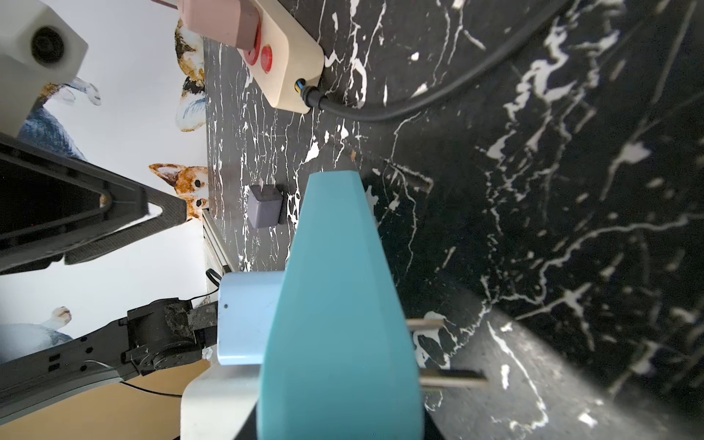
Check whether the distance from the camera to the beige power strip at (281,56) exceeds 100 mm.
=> Yes.
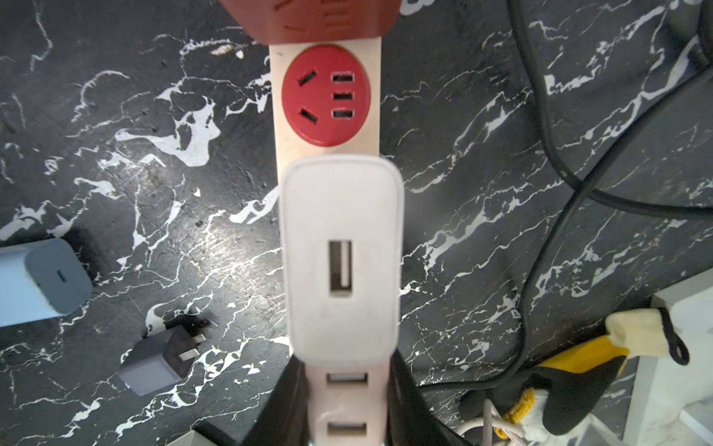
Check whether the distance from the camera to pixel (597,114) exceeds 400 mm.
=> No.
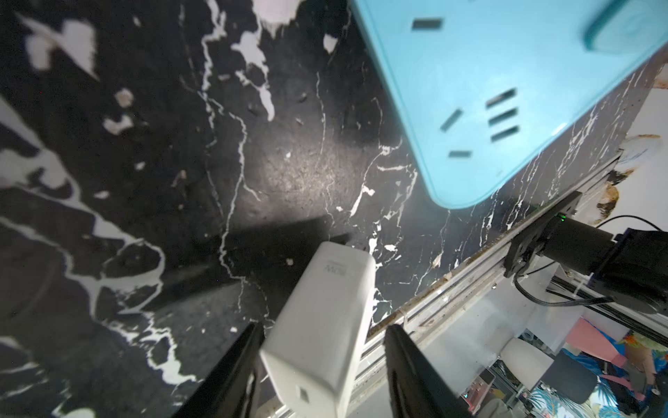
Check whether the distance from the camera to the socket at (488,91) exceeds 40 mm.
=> Yes.
